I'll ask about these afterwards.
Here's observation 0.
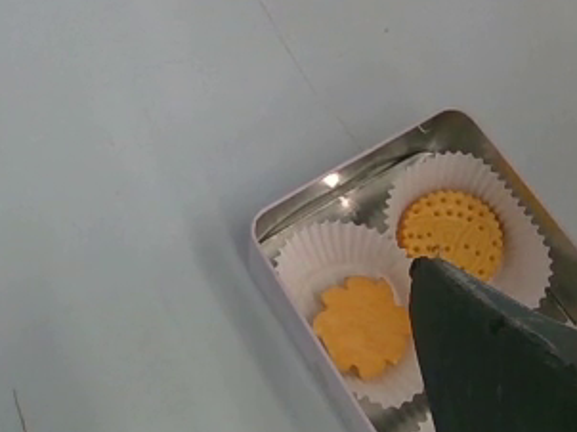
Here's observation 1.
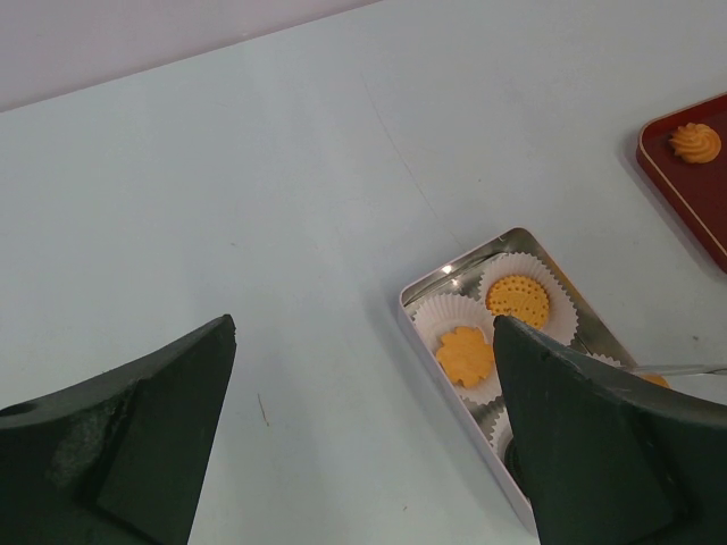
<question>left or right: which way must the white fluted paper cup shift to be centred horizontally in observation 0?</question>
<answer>left</answer>
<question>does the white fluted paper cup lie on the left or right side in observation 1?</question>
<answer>right</answer>
